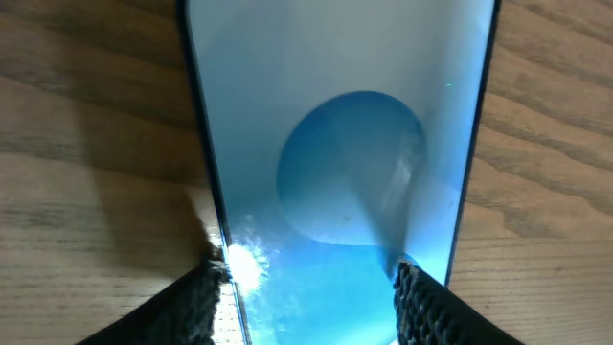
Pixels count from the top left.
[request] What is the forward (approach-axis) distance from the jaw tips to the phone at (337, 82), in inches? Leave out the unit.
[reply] 0.3
